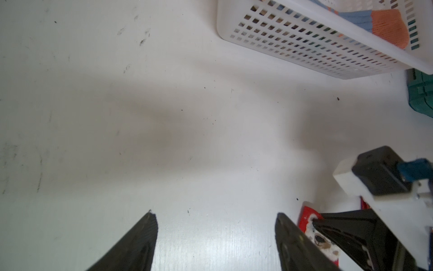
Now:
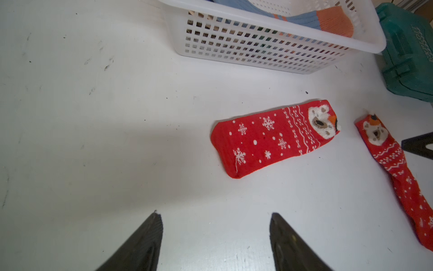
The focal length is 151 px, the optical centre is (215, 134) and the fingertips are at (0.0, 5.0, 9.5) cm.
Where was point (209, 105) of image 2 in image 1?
[245, 101]
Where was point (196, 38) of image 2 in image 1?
[249, 25]
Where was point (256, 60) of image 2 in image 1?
[300, 58]
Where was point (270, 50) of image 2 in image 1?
[316, 49]
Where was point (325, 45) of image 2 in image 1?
[376, 55]
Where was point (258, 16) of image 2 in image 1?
[321, 10]
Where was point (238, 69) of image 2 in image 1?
[277, 63]
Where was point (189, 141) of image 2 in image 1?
[222, 139]
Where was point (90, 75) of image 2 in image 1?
[124, 49]
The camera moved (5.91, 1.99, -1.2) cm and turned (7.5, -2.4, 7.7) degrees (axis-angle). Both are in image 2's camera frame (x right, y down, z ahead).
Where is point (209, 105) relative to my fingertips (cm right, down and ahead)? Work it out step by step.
Same point in image 1: (245, 101)
Lens distortion: small
With the camera's turn undone = (245, 101) rotated by (-7.5, 2.4, -7.7) degrees = (248, 117)
Disparity in x = 248 - 209 = 39 px
Pixels from centre = 248 - 215 = 33 px
Depth = (focal length × move right - pixels from centre × move ahead) / disparity = (151 × 5.91 - 33 × (-1.2)) / 39 = (892.41 - (-39.6)) / 39 = 932.01 / 39 = 23.9 cm
Right of the camera ≈ -1.0 cm
Down from the camera ≈ -4.3 cm
From the fingertips = (right, down, depth) - fingertips = (-1.0, -4.3, 23.9) - (0.0, 5.0, 9.5) = (-1.0, -9.3, 14.4) cm
Between the fingers? no
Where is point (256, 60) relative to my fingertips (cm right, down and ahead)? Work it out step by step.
Same point in image 1: (300, 58)
Lens distortion: small
With the camera's turn undone = (300, 58) rotated by (-7.5, 2.4, -7.7) degrees = (294, 69)
Disparity in x = 294 - 256 = 38 px
Pixels from centre = 294 - 215 = 79 px
Depth = (focal length × move right - pixels from centre × move ahead) / disparity = (151 × 5.91 - 79 × (-1.2)) / 38 = (892.41 - (-94.8)) / 38 = 987.21 / 38 = 26.0 cm
Right of the camera ≈ 7.0 cm
Down from the camera ≈ -11.9 cm
From the fingertips = (right, down, depth) - fingertips = (7.0, -11.9, 26.0) - (0.0, 5.0, 9.5) = (7.0, -16.9, 16.5) cm
Between the fingers? no
